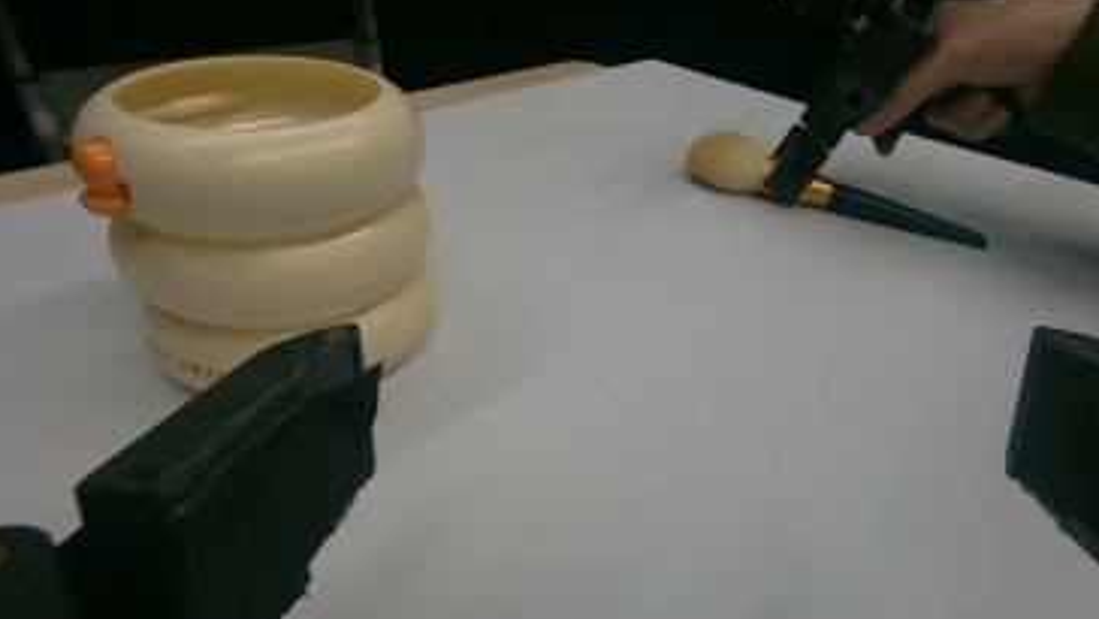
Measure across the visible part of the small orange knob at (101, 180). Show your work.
Physical size: about 2.2 cm
Opposite edges: (94, 137), (108, 214)
Size in pixels = sqrt((108 - 94)^2 + (214 - 137)^2) = 78 px
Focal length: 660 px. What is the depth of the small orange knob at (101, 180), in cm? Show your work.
Depth = focal length * physical size / size in pixels = 660 * 2.2 / 78 = 18.6 cm
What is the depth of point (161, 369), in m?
0.243
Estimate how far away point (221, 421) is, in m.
0.062
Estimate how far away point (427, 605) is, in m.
0.180
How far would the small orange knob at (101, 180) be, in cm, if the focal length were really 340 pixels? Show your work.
Depth = focal length * physical size / size in pixels = 340 * 2.2 / 78 = 9.6 cm
